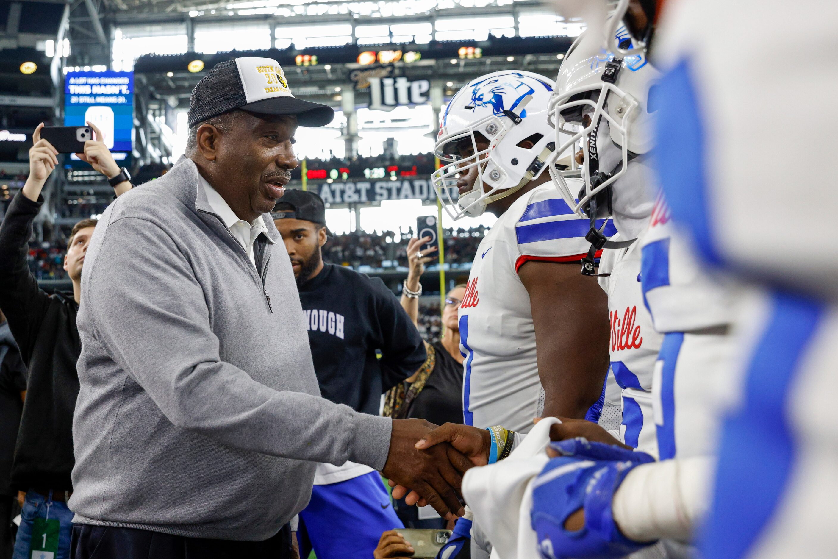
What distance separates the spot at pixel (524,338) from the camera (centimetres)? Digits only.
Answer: 202
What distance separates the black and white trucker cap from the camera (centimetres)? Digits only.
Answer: 206
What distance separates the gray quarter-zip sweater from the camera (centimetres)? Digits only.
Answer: 169
